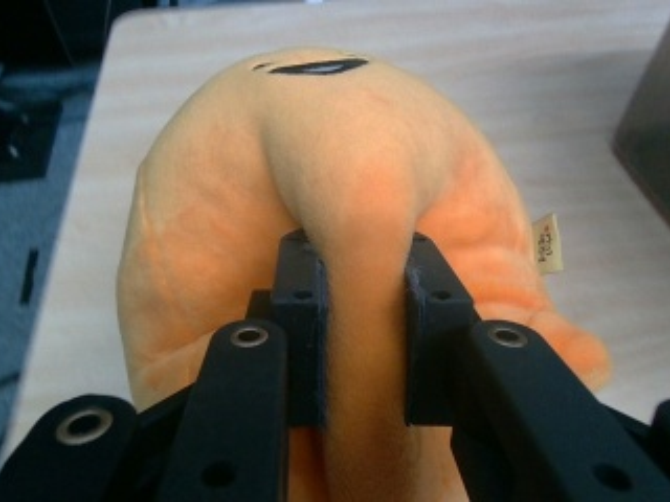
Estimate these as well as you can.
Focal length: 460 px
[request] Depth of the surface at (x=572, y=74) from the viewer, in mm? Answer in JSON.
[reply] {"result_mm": 348}
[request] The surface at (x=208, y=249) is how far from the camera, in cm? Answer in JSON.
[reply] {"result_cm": 11.5}
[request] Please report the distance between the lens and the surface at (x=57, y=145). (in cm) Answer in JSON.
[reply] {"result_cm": 119.5}
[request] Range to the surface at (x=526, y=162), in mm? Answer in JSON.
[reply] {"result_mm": 288}
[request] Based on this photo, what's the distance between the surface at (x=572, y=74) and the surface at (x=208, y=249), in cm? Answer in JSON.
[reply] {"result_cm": 33.9}
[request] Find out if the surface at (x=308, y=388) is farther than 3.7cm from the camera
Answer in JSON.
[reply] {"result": true}
